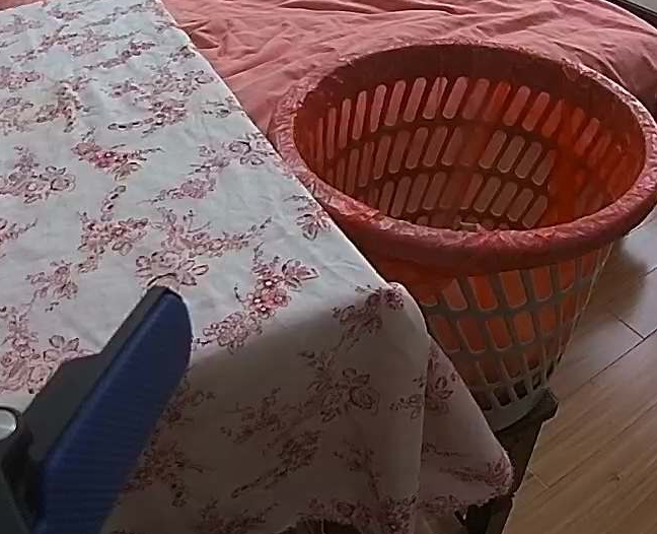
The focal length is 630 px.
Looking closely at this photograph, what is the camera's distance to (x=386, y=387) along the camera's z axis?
31.7cm

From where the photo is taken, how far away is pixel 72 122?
0.42m

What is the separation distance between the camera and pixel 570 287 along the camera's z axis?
0.39 m

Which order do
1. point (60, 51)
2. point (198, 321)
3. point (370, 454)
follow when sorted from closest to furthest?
1. point (198, 321)
2. point (370, 454)
3. point (60, 51)

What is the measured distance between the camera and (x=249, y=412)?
29.1 cm

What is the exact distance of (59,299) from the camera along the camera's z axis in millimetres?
290

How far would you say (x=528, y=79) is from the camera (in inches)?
20.15

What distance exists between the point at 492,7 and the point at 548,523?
108.6 centimetres

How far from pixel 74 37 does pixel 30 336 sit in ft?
1.27

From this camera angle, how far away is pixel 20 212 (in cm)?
34.1

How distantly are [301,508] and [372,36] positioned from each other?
96.3cm

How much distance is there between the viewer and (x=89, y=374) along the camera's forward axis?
92mm

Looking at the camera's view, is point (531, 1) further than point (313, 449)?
Yes

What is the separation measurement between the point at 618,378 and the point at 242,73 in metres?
0.90

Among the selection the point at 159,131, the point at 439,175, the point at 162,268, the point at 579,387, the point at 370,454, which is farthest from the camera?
the point at 579,387

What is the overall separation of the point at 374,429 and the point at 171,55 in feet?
1.15

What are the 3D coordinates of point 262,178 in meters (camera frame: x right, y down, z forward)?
(-0.039, -0.051, 0.361)

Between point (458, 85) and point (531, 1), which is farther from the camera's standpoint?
point (531, 1)

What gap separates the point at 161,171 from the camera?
1.216 ft

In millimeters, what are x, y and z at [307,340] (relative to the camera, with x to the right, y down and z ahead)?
(-10, 34, 284)

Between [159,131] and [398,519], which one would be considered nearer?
[398,519]

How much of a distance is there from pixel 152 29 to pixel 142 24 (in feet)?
0.08

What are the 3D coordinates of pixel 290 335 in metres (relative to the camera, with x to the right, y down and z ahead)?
(-0.017, 0.031, 0.279)
